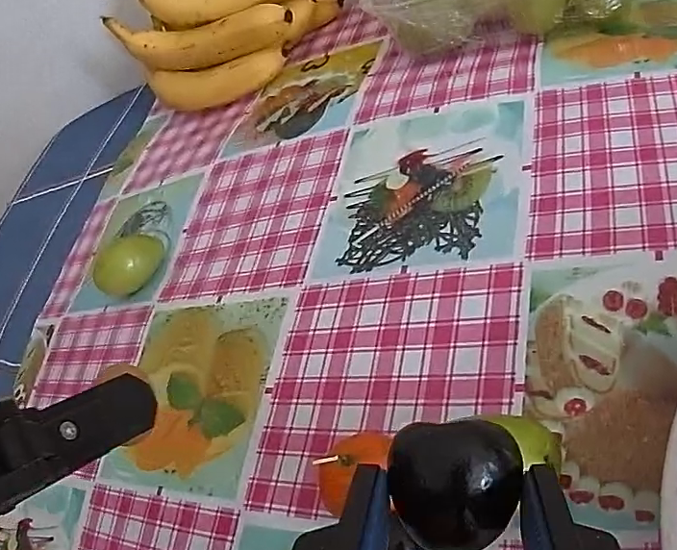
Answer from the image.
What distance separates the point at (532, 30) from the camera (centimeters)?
The point at (532, 30) sits about 34.0 cm away.
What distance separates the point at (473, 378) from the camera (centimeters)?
The point at (473, 378) sits about 23.5 cm away.
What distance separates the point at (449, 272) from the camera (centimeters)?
The point at (449, 272) sits about 27.2 cm away.
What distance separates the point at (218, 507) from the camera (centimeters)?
The point at (218, 507) sits about 26.1 cm away.
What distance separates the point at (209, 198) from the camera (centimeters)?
The point at (209, 198) sits about 41.9 cm away.
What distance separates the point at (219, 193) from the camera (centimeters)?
The point at (219, 193) sits about 41.6 cm away.
